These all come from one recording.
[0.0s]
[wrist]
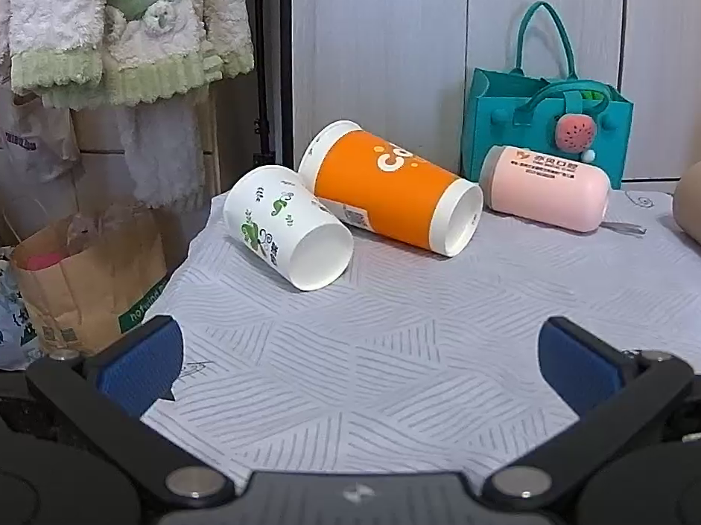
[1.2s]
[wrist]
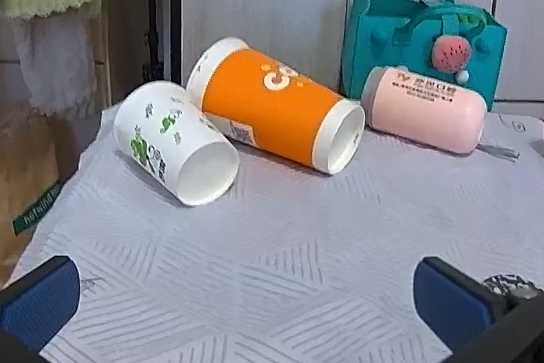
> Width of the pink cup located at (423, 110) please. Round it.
6cm or so.
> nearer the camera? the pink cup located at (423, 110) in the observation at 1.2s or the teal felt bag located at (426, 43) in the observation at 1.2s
Going with the pink cup.
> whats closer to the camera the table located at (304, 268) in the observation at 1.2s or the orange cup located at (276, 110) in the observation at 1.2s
That's the table.
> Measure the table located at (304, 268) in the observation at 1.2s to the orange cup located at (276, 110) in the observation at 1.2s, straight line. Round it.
Around 15cm.
